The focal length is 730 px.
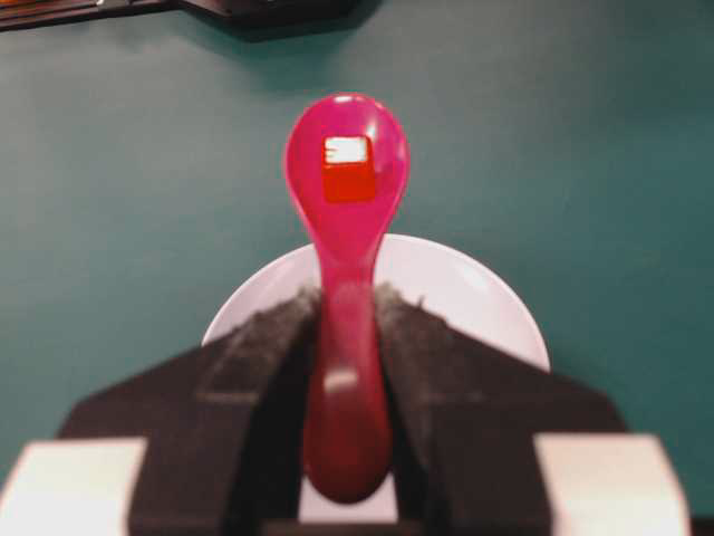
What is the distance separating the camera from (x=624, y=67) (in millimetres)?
543

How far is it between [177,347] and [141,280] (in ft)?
0.194

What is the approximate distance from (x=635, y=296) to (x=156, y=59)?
418 millimetres

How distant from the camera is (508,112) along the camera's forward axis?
519 mm

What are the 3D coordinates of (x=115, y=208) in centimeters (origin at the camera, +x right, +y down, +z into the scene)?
(-15.8, -4.6, 48.4)

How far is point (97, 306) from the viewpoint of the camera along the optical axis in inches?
16.94

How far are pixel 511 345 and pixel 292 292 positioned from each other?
11.0cm

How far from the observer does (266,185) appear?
488 mm

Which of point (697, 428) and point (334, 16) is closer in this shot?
point (697, 428)

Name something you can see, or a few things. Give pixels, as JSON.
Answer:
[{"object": "block", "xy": [348, 170]}]

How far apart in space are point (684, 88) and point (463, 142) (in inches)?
6.66

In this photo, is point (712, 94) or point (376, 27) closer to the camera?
point (712, 94)

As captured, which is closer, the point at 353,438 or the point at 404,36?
the point at 353,438

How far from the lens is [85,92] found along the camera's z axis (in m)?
0.574

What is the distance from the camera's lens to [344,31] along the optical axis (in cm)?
60.4

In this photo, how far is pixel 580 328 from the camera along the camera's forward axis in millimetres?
396

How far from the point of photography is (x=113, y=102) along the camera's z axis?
563 millimetres

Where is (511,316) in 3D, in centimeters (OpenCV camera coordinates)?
(7.3, 1.8, 33.4)
